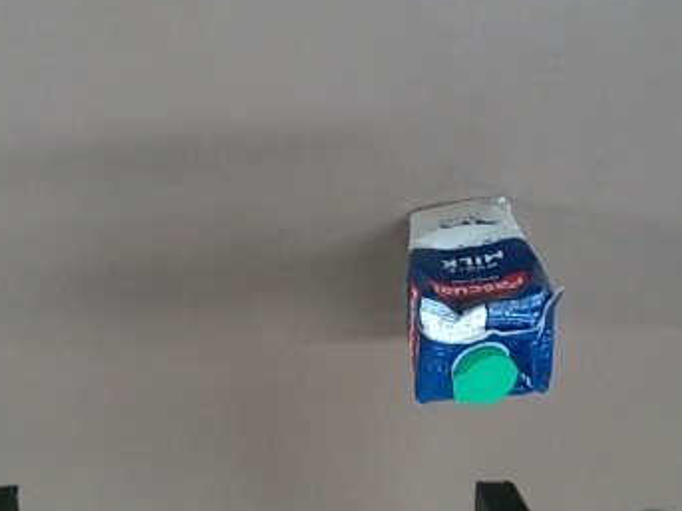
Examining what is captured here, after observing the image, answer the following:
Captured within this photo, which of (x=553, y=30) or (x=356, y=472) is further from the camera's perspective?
(x=356, y=472)

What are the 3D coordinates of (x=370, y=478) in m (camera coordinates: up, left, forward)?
(-0.187, -0.024, 0.661)

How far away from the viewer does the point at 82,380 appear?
651mm

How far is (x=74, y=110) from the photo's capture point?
1.904 ft

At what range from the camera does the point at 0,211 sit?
61.0 centimetres

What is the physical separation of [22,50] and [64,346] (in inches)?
9.68

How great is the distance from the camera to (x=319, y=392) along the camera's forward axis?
640 mm

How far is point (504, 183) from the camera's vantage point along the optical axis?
577 mm

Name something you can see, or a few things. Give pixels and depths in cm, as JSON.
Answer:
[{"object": "blue milk", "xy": [478, 315], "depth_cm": 39.3}]

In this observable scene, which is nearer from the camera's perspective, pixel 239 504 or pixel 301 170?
pixel 301 170

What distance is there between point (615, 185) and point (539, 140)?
65mm

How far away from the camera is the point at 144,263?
615mm

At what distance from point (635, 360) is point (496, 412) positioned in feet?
0.376

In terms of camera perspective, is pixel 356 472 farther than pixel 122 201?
Yes

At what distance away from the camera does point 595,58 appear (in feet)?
1.787

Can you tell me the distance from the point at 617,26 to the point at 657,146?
3.57 inches

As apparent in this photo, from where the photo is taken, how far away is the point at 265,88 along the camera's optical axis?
0.566 meters

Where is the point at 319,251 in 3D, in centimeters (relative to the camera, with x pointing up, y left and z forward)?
(0.4, 1.8, 60.2)
